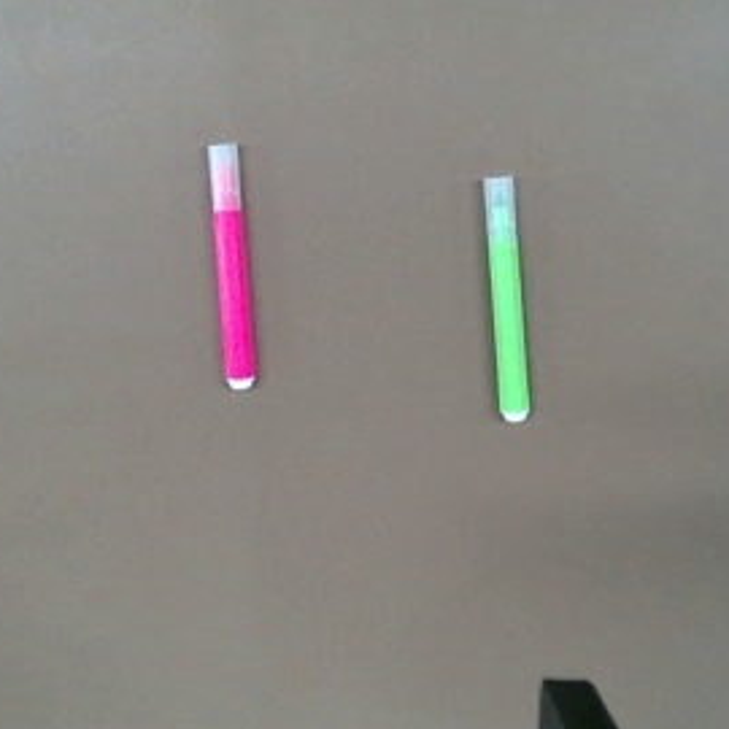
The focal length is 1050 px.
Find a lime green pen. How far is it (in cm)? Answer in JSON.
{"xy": [500, 187], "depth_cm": 55.7}
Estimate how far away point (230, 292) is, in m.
0.574
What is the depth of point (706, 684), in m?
0.597
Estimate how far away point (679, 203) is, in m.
0.555
